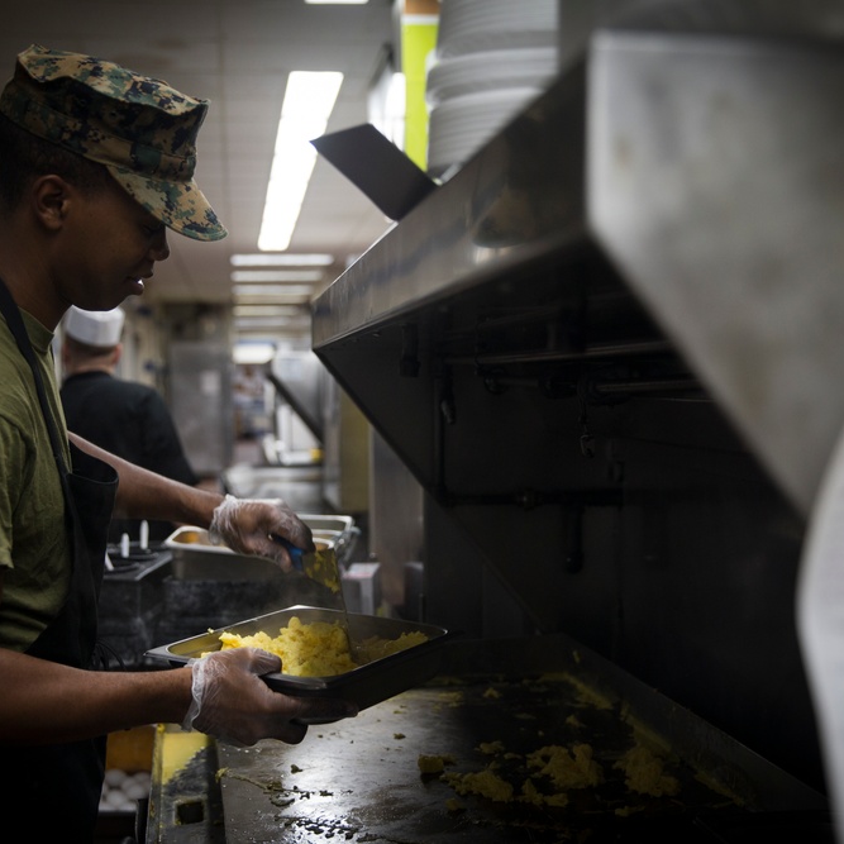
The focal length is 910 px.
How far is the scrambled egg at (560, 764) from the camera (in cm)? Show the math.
Edge pixels: (528, 767), (597, 762)
Physical size ≈ 12.3 cm
Size in the image = √((597 − 528)² + (767 − 762)²) = 69 px
Depth = focal length × physical size / size in the image = 910 × 12.3 / 69 = 162.2 cm
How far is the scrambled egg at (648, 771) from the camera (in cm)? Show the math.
Edge pixels: (633, 746), (671, 796)
Physical size ≈ 10.7 cm
Size in the image = √((671 − 633)² + (796 − 746)²) = 63 px
Depth = focal length × physical size / size in the image = 910 × 10.7 / 63 = 154.6 cm
